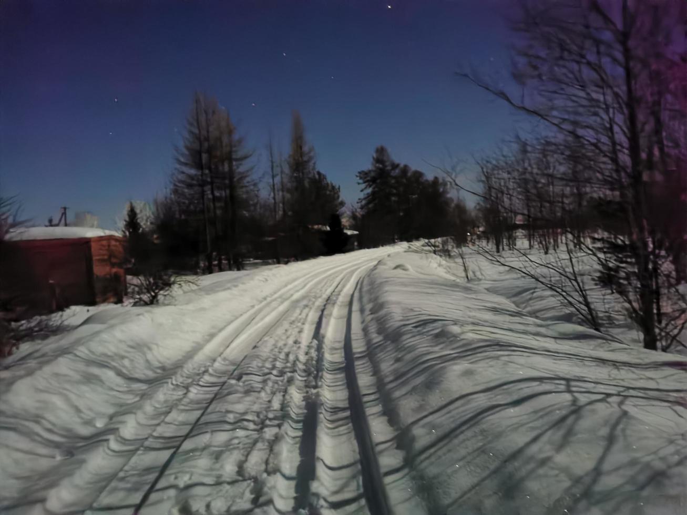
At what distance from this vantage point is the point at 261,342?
8070mm

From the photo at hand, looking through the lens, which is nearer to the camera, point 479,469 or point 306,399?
point 479,469

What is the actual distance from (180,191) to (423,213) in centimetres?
2089

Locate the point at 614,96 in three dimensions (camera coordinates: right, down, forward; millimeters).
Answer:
(3781, -2250, 6160)

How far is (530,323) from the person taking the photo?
8352 millimetres

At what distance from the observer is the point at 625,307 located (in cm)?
743

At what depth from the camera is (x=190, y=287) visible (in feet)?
54.2

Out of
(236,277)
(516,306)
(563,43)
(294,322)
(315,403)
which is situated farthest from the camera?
(236,277)

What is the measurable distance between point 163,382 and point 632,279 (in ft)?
22.8

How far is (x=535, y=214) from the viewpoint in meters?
7.44

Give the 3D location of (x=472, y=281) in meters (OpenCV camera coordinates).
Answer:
(5.71, 1.08, 19.55)

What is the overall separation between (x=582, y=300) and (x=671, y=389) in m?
4.65

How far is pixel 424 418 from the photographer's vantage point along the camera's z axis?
4195 millimetres

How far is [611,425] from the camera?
3.32 metres

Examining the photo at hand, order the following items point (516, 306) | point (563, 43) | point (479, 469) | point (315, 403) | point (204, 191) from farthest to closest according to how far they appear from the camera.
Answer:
point (204, 191), point (516, 306), point (563, 43), point (315, 403), point (479, 469)

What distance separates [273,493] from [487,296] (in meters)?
11.0

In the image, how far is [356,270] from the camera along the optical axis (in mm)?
25219

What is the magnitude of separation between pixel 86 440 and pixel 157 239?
27101 millimetres

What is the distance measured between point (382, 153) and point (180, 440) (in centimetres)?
4684

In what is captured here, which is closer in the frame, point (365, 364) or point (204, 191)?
point (365, 364)

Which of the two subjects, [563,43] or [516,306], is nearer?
[563,43]

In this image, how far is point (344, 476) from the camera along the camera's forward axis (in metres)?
3.46

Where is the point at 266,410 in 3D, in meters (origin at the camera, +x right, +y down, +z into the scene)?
(-0.84, 1.66, 4.79)
